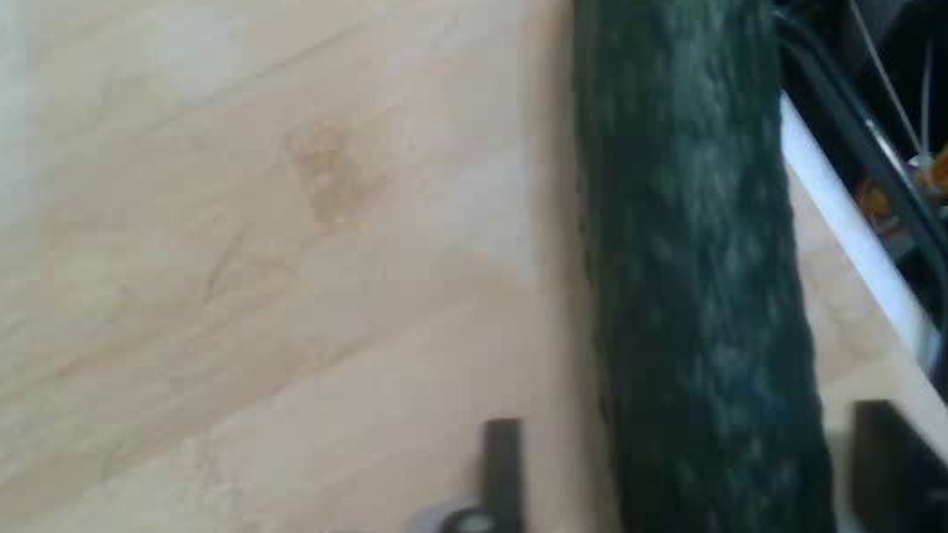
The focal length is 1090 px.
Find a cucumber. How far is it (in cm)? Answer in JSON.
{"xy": [710, 402], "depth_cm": 17.7}
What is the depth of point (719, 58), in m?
0.195
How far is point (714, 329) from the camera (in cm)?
18.0
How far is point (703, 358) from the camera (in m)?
0.179
